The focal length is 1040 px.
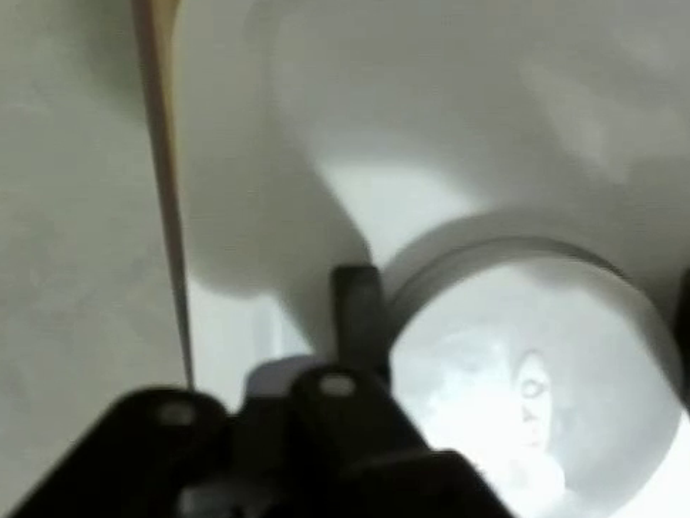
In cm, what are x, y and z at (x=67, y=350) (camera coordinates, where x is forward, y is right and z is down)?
(38.5, -10.2, 3.3)

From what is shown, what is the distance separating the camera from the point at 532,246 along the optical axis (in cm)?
16.6

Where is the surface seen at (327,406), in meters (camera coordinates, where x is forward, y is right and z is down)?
(0.121, -0.002, 0.017)

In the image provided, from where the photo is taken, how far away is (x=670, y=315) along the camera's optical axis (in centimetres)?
17.6

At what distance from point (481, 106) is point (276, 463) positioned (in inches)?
2.84

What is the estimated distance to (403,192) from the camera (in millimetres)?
168

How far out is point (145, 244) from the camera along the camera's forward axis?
0.370 m

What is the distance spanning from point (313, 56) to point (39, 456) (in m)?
0.282

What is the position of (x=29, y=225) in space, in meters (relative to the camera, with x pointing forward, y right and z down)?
(0.371, -0.112, -0.012)

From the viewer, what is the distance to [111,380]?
0.387m

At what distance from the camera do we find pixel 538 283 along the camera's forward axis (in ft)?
0.527

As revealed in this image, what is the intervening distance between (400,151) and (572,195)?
0.029 m

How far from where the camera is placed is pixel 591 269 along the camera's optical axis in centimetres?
16.2

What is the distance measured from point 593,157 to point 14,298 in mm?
267

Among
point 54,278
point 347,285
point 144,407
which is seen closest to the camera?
point 144,407

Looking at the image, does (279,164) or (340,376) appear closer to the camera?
(340,376)

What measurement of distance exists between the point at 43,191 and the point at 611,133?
24.9 centimetres

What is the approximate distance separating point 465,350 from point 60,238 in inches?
9.52

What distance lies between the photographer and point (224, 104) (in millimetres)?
162

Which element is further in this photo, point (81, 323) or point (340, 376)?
point (81, 323)

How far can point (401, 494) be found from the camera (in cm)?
9.8

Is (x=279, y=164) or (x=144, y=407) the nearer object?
(x=144, y=407)

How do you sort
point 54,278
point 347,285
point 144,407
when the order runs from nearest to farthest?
point 144,407, point 347,285, point 54,278
